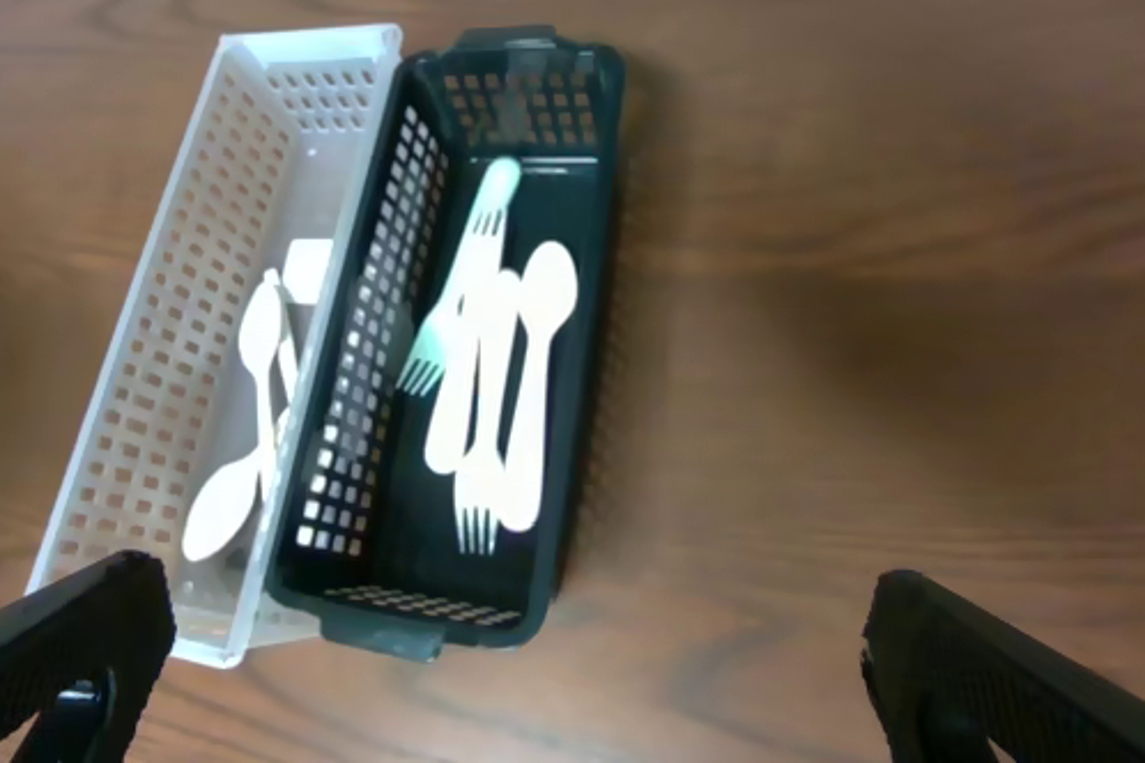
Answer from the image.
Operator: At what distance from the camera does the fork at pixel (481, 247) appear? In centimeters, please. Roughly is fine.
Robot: Roughly 43 centimeters.
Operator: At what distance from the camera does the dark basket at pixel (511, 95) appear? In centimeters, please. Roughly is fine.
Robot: Roughly 42 centimeters.
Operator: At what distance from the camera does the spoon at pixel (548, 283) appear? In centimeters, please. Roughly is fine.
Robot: Roughly 42 centimeters.
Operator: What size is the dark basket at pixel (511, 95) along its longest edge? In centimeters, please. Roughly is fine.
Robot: Estimated 30 centimeters.
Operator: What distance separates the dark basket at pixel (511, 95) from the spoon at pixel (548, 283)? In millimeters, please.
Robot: Roughly 107 millimeters in a straight line.
